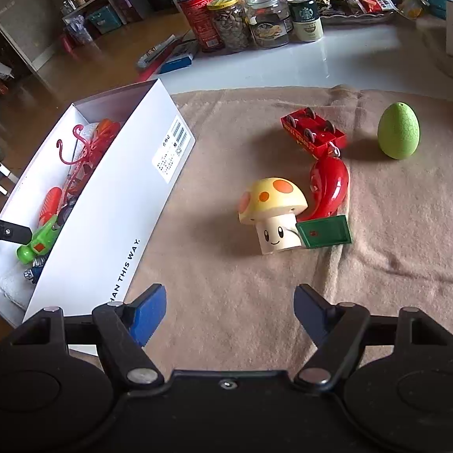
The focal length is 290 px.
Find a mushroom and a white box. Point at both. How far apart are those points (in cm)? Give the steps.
Mushroom: pixel (271, 204), depth ≈ 25.1 cm
White box: pixel (89, 269), depth ≈ 27.3 cm
Difference across the image ≈ 19.1 cm
Depth difference = 27.3 - 25.1 = 2.2 cm
Distance = √(difference across the image² + depth difference²) = √(19.1² + 2.2²) = 19.2 cm
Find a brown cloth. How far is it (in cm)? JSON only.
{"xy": [444, 225], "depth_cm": 23.9}
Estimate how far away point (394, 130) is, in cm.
26.1
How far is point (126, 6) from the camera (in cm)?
214.1
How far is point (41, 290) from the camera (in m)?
0.222
